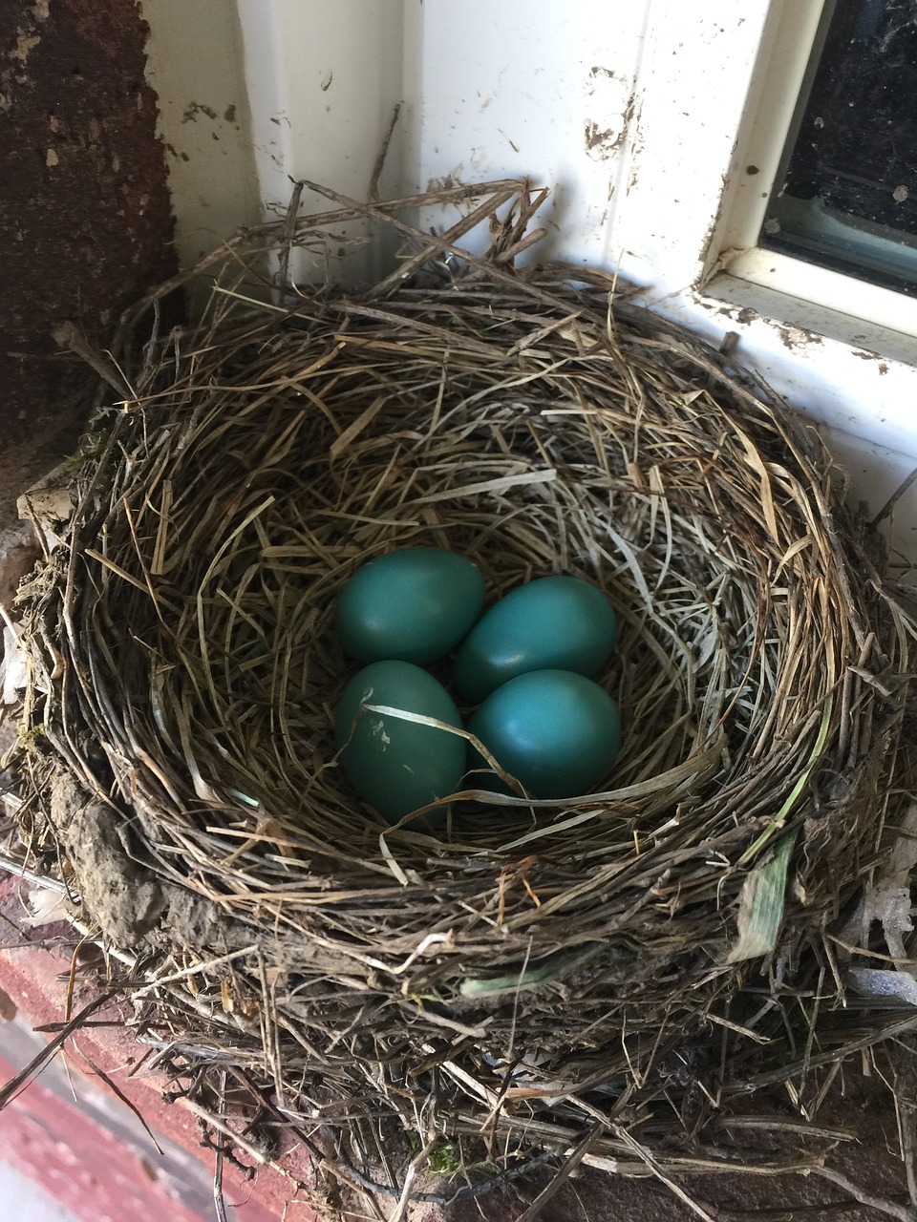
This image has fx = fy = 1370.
1. What width must the gripper clear to close on the egg cluster? In centimeters, please. Just the number.
4.6
2. How long is the teal egg at pixel (x=537, y=634), as best you can tell? In centimeters, please. Just the number.
2.9
3. Using depth, how far is the egg cluster at pixel (x=487, y=675) from the teal egg at pixel (x=537, y=634)? In centimeters, please. Just the number.
1.2
